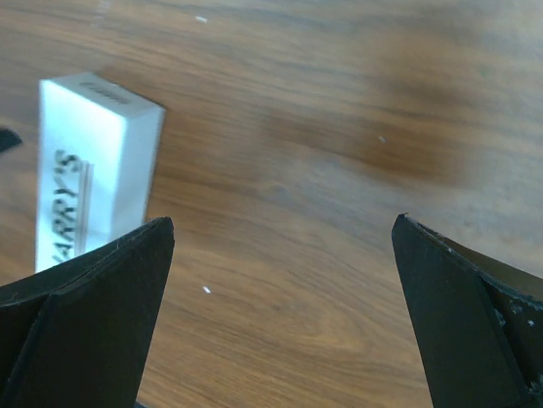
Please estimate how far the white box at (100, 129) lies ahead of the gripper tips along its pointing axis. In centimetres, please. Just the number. 6.9
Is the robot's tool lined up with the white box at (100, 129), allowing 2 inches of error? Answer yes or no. No
